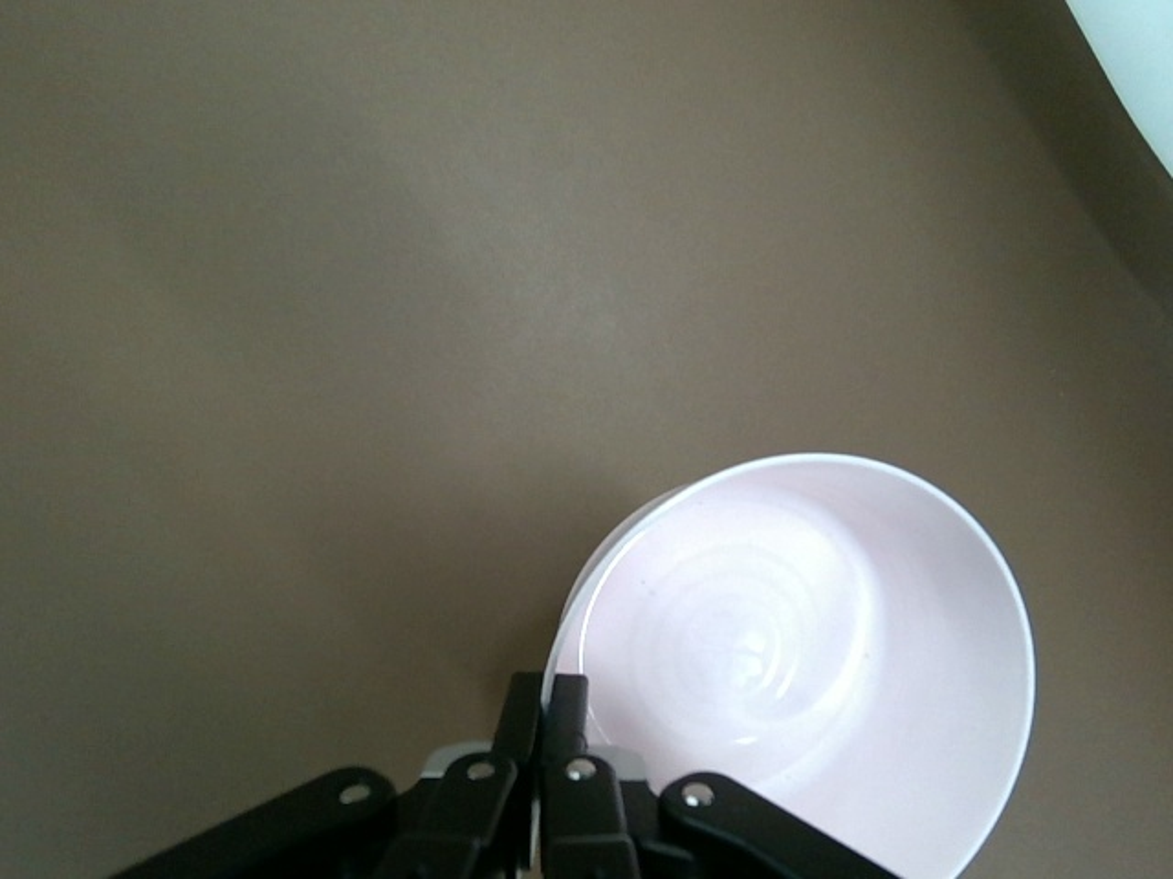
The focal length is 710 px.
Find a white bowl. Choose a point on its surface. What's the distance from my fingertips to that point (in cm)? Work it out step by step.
Where the fingertips would meet: at (547, 715), depth ~ 16.4 cm
White bowl: at (800, 627), depth ~ 20.6 cm
Ahead = object depth - fingertip depth = 20.6 - 16.4 = 4.2 cm
Right of the fingertips ~ 7.1 cm
Down from the fingertips ~ -1.0 cm
Straight-line distance = sqrt(ahead**2 + right**2 + down**2) = sqrt(4.2**2 + 7.1**2 + (-1.0)**2) = 8.3 cm
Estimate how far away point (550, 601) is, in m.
0.380
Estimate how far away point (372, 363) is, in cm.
36.4
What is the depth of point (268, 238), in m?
0.356
